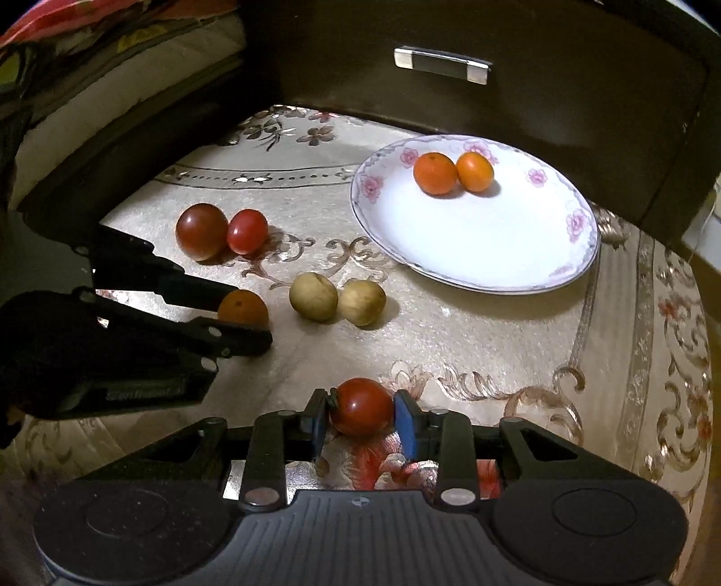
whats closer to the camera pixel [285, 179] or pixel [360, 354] pixel [360, 354]
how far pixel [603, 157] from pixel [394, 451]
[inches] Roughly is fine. 11 inches
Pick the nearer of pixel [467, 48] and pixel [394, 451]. pixel [394, 451]
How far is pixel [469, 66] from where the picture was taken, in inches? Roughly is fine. 8 inches
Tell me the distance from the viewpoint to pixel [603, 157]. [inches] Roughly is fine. 8 inches
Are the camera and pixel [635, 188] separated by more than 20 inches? nope
